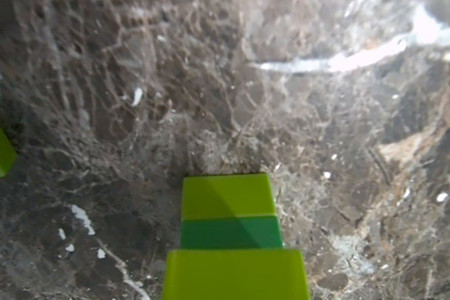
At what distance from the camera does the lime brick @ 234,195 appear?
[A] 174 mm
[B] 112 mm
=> B
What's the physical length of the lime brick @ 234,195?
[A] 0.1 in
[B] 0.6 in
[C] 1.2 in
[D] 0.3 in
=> C
